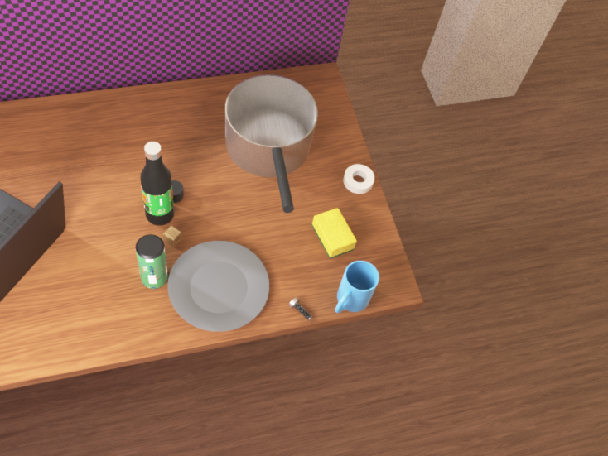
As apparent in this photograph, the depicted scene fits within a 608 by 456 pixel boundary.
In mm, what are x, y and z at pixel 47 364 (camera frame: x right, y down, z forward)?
(-477, 254, 1347)

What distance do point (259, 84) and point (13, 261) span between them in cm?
65.4

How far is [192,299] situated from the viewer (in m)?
1.442

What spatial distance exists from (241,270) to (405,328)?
1037mm

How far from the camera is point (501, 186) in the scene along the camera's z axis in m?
2.723

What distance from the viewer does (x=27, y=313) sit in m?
1.393

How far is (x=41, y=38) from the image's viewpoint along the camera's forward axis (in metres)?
1.543

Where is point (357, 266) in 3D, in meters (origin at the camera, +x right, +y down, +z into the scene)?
(0.106, 0.077, 1.441)

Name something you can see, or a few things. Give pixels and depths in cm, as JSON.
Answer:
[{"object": "plate", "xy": [218, 285], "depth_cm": 146.4}, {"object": "block", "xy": [172, 236], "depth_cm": 148.2}, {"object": "bottle", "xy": [156, 187], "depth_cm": 140.3}]

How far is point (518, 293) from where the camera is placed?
8.198 feet

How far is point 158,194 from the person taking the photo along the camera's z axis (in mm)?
1421

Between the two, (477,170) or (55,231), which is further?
(477,170)

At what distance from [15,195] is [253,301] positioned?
55.3 centimetres

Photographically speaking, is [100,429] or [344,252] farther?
[100,429]

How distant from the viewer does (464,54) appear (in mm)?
2647

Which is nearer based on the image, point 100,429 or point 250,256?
point 250,256

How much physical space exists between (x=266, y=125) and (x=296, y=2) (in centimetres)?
28.4

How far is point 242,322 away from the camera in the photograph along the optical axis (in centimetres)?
141.9
